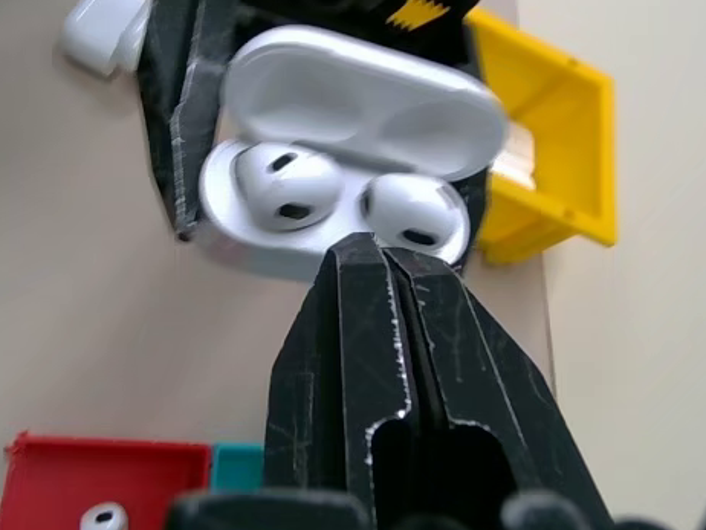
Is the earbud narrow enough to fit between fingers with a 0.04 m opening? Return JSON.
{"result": true}
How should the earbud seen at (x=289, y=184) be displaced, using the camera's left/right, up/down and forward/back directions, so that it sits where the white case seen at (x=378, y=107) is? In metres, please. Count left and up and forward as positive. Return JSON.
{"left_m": -0.015, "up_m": 0.014, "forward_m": 0.008}
